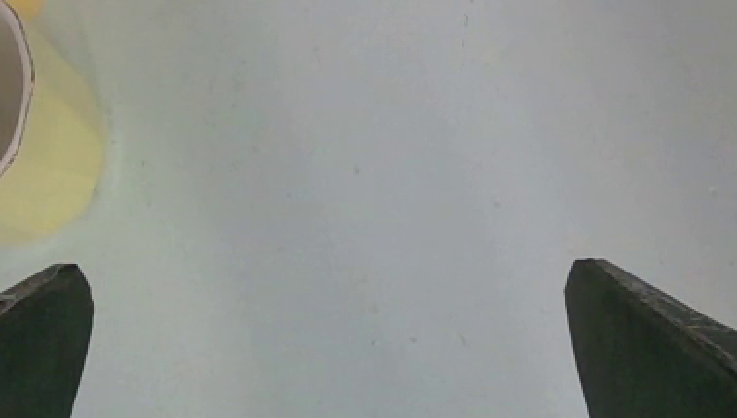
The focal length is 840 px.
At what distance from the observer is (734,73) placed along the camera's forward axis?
357 mm

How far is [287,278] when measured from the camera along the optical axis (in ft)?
1.12

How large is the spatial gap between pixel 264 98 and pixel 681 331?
264mm

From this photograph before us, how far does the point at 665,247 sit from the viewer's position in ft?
1.14

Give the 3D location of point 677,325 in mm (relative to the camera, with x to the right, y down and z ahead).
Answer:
(39, 15, 109)

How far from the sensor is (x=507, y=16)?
357 mm

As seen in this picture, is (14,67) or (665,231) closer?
(14,67)

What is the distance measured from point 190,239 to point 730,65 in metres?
0.24

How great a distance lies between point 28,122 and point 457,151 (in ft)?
0.58

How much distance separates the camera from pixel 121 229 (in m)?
0.34

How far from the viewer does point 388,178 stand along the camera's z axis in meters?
0.35

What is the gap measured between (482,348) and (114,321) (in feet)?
0.49

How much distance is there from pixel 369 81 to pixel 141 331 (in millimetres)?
139

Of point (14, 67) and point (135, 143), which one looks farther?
point (135, 143)

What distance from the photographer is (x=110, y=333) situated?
336 mm

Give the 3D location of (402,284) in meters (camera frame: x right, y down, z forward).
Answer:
(0.013, 0.030, 0.342)

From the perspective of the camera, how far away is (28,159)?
0.812 ft

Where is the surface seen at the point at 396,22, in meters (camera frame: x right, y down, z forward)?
(0.012, -0.079, 0.356)

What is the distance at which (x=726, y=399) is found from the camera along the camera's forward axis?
0.09 meters

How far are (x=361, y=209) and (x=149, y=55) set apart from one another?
112 millimetres

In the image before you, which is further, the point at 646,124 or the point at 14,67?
the point at 646,124
